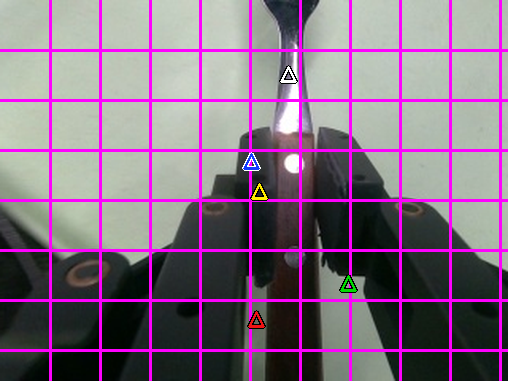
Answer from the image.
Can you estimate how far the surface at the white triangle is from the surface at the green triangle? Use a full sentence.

distance from the surface at the green triangle to the surface at the white triangle is roughly 8 centimetres

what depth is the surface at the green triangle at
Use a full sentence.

The distance from the camera to the surface at the green triangle is 13 centimetres.

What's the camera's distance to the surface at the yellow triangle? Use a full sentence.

From the look of it, the surface at the yellow triangle is 8 centimetres from the camera.

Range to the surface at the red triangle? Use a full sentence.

The surface at the red triangle lies at roughly 12 centimetres from the camera.

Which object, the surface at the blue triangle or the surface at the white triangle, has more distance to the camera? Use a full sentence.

Between the surface at the blue triangle and the surface at the white triangle, the one lying at greater depth is the surface at the white triangle.

